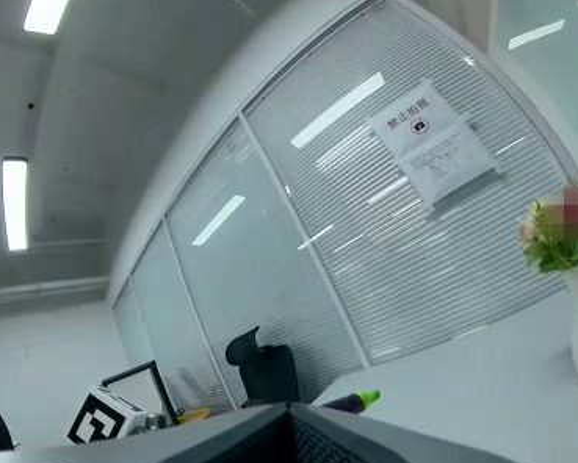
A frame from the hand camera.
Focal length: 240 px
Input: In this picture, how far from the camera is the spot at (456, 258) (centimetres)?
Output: 81 cm
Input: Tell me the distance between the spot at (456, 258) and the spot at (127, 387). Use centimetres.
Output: 191 cm
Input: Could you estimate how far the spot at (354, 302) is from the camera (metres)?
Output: 1.02 m
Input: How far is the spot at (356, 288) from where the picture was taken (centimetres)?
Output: 103 cm
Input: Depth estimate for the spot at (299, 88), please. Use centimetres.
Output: 132 cm
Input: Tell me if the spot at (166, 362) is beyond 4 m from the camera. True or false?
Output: false
